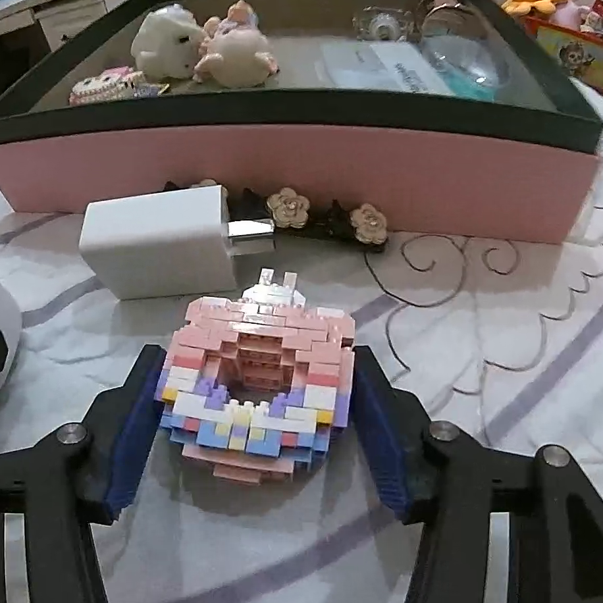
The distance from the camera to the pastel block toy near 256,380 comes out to 11.1 cm.
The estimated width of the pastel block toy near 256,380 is 4.8 cm.
